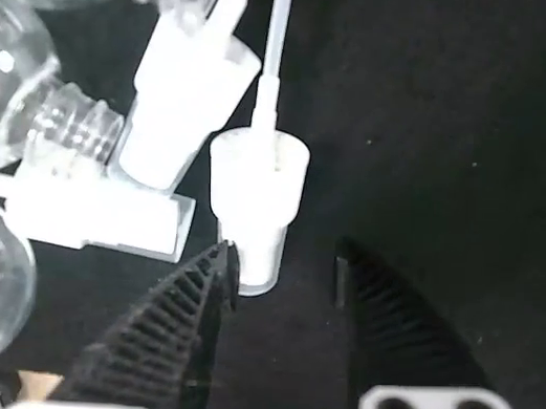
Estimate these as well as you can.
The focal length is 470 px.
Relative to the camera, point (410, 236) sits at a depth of 5.4 in.
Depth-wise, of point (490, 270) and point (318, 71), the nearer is point (318, 71).
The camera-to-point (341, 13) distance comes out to 4.3 in.
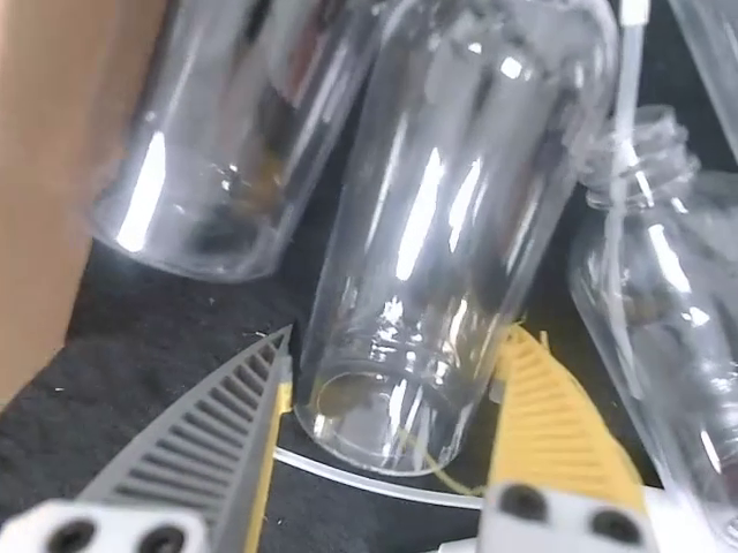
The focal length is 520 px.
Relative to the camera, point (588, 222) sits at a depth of 5.2 in.
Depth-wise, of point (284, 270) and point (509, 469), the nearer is point (509, 469).
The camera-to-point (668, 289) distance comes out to 5.1 in.
